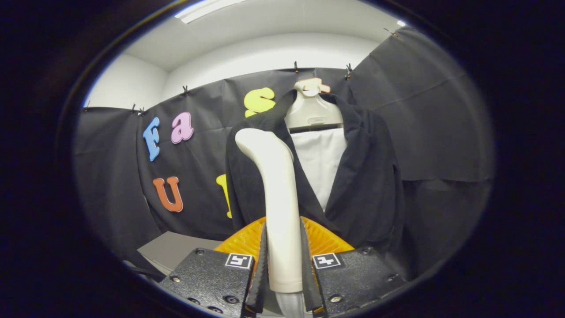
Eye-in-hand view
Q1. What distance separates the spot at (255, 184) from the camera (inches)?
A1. 11.0 in

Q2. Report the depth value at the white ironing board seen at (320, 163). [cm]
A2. 29.5 cm

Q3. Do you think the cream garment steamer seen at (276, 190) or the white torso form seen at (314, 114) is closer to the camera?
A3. The cream garment steamer

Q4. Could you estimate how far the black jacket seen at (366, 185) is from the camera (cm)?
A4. 28.1 cm

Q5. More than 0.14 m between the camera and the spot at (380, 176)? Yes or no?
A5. Yes

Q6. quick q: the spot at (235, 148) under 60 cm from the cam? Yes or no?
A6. Yes

